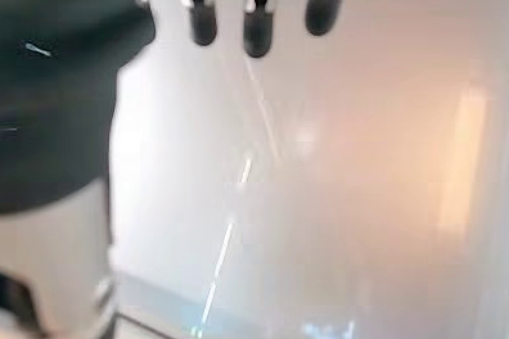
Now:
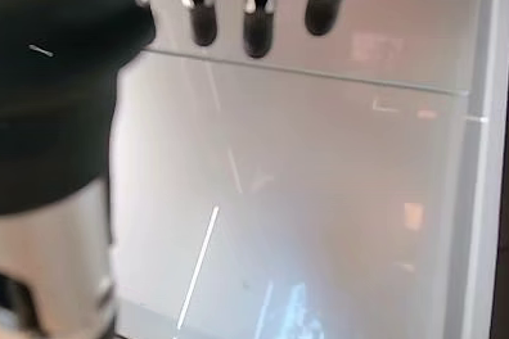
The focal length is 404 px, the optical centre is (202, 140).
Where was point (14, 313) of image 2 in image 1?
on the gripper
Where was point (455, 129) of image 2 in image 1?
out of view
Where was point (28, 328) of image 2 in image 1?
on the gripper
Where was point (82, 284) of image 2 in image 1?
on the gripper
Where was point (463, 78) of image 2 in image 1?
out of view
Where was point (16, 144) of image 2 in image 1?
on the gripper
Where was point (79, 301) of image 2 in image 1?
on the gripper
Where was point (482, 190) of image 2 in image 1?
out of view
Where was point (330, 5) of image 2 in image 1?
on the gripper
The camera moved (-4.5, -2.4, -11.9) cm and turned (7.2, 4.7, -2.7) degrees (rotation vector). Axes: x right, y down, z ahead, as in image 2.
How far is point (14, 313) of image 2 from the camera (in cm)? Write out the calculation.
In image 1: it moves with the camera, so can't triangulate
Depth ~ 7.8 cm
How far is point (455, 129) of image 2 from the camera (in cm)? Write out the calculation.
In image 1: out of view, so can't triangulate
Depth ~ 55.0 cm
